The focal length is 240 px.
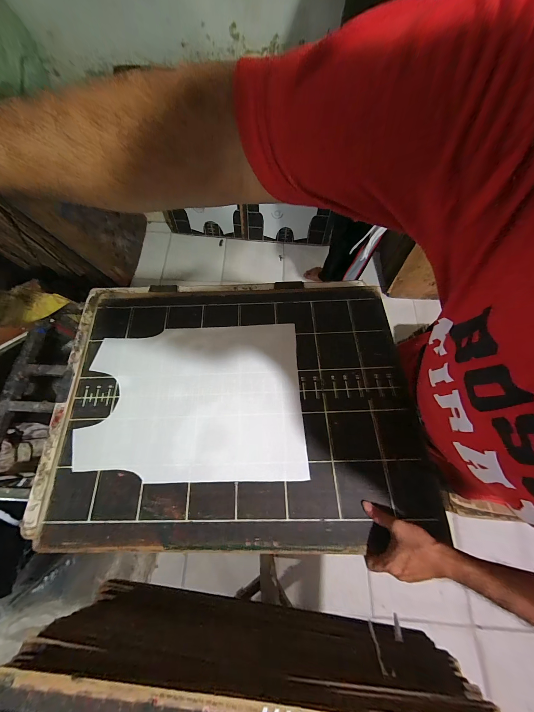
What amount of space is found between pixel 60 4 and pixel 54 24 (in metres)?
0.09

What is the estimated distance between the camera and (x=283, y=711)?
15.19 inches

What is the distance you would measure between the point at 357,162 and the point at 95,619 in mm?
844

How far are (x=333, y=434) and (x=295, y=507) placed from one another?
163 millimetres

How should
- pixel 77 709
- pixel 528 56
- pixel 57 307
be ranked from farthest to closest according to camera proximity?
pixel 57 307 > pixel 77 709 > pixel 528 56

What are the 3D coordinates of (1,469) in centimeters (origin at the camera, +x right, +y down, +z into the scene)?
(-69.4, 29.3, 62.6)

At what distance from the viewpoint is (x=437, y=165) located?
0.531 ft

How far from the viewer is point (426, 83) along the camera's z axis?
140mm

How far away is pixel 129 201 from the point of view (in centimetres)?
19.4

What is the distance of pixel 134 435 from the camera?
0.55 meters

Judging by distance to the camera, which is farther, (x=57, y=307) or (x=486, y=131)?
(x=57, y=307)

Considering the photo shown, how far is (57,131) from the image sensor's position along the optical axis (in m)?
0.15

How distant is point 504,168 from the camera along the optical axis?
157 millimetres

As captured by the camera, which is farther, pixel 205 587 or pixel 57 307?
pixel 205 587

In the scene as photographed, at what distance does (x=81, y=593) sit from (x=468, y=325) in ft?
5.25

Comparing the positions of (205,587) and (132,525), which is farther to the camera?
(205,587)

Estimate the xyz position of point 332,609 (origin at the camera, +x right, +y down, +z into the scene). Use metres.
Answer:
(0.265, 1.047, 1.073)

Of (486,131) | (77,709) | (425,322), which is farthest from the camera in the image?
(425,322)

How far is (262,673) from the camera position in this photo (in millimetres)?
435

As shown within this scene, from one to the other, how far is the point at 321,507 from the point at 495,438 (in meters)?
0.34

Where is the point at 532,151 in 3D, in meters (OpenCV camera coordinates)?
(0.154, -0.120, 0.144)

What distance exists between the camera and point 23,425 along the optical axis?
0.73 metres

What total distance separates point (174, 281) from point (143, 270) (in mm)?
193
